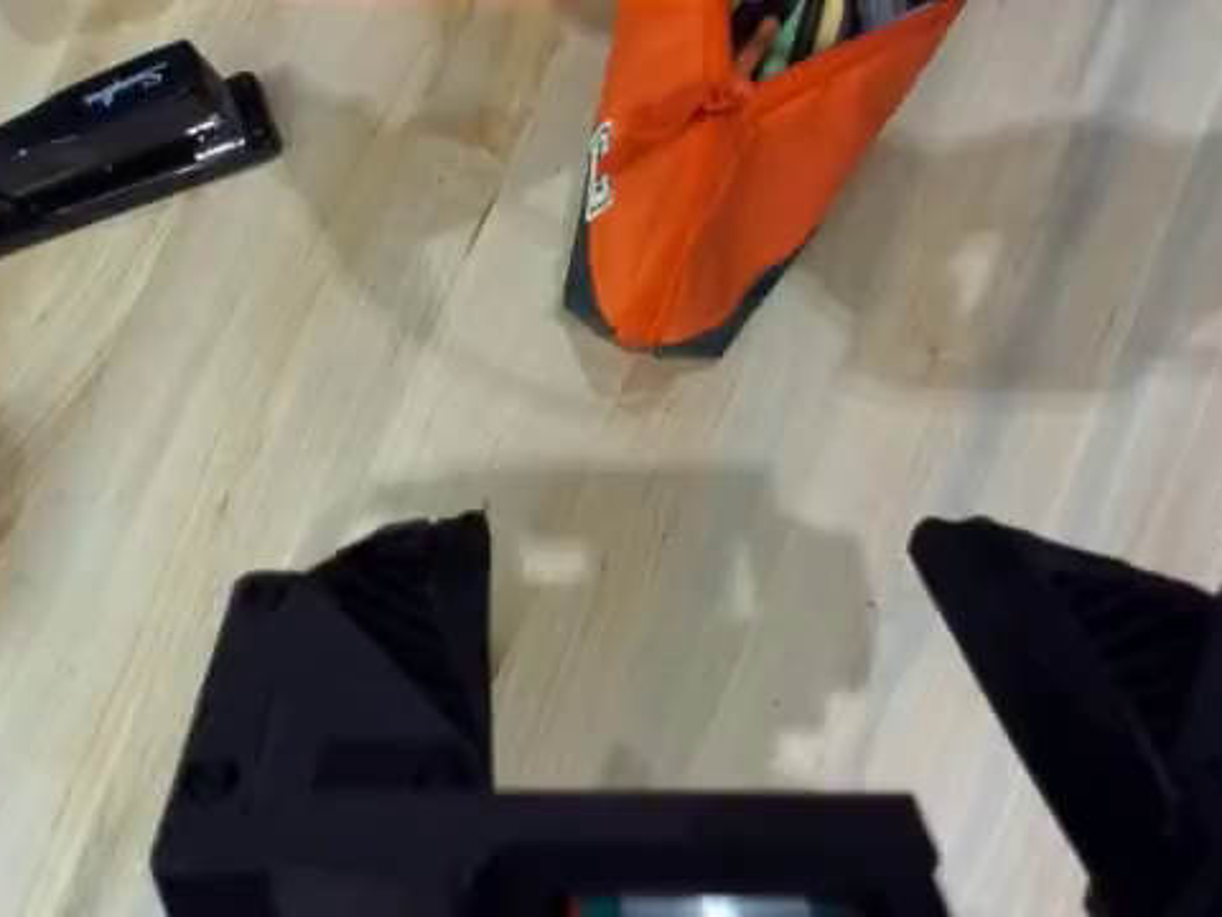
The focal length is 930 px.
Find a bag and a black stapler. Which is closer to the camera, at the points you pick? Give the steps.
Bag: at (729, 154), depth ~ 33.4 cm
Black stapler: at (156, 126), depth ~ 40.3 cm
Depths: 33.4 < 40.3
Closer to the camera: bag
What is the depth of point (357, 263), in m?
0.434
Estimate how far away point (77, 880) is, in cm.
41.1
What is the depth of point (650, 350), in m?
0.378
